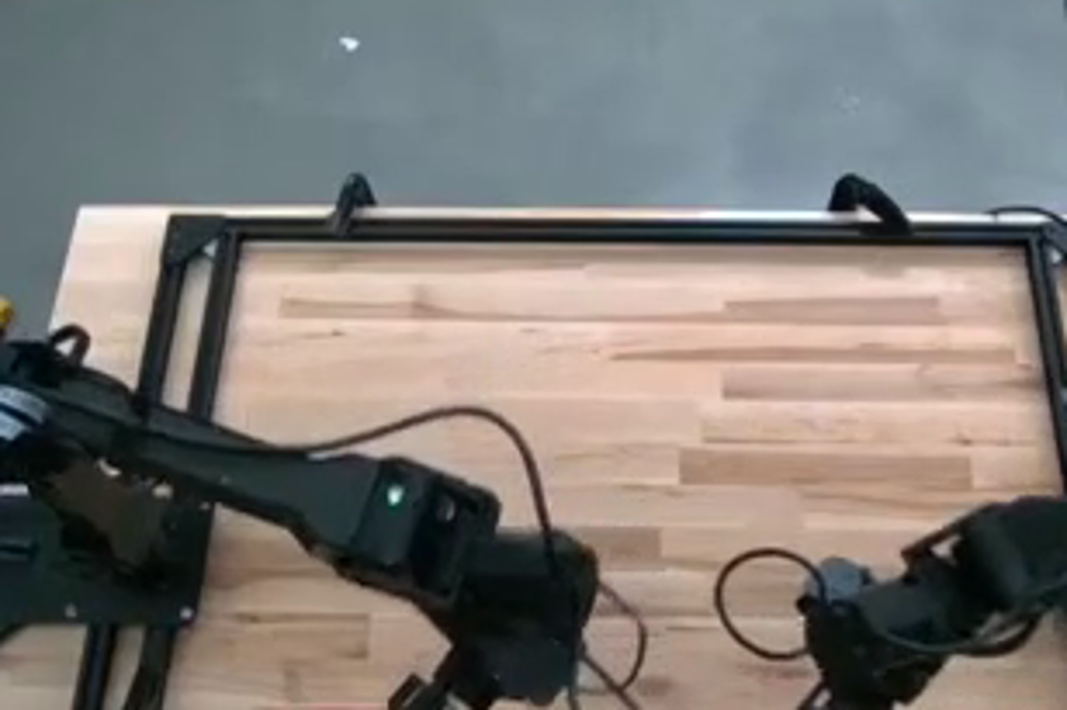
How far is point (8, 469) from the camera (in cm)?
65.4
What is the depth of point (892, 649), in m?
0.721
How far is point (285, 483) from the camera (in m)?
0.652
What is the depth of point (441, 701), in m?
0.768
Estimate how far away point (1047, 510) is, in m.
0.704
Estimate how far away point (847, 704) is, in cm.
80.7
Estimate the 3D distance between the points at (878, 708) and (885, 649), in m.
0.132
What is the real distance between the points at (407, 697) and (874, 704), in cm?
34.6
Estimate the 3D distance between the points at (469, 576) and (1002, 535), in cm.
34.1
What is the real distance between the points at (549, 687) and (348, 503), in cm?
19.2
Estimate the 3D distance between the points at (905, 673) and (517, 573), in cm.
32.4
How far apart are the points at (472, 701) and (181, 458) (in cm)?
27.7
